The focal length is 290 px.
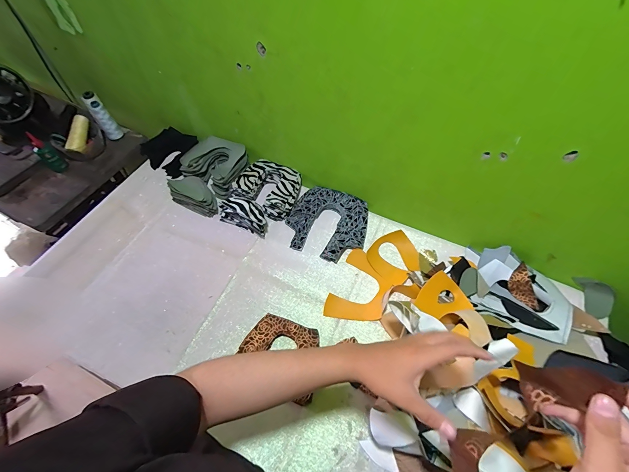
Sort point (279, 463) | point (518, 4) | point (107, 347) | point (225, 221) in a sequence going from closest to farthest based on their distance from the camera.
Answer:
point (518, 4)
point (279, 463)
point (107, 347)
point (225, 221)

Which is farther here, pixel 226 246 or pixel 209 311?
pixel 226 246

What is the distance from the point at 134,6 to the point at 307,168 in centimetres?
51.9

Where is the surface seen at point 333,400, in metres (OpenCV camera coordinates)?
(0.035, 0.307, 0.547)

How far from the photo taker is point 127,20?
69.8cm

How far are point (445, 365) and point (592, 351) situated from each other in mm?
346

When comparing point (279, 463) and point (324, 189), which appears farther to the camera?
point (324, 189)

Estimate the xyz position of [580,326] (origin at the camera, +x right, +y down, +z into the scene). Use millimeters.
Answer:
(528, 179, 581)

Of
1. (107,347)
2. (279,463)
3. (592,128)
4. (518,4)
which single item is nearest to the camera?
(518,4)

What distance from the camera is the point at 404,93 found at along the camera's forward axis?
1.679ft

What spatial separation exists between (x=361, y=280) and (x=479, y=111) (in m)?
0.402

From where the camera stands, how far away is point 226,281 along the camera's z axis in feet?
2.197

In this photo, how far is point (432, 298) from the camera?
23.21 inches

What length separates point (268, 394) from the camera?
1.100 ft

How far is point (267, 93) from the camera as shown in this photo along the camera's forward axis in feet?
2.102

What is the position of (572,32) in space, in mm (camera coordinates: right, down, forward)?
(311, -245, 353)

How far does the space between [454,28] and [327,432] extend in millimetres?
673

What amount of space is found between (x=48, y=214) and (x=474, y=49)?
0.999 meters

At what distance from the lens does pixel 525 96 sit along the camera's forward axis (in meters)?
0.427

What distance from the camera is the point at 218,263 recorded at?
698 millimetres

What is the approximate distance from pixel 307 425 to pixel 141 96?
3.318ft

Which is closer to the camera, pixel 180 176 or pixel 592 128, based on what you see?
pixel 592 128

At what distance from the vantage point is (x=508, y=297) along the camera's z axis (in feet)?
2.043
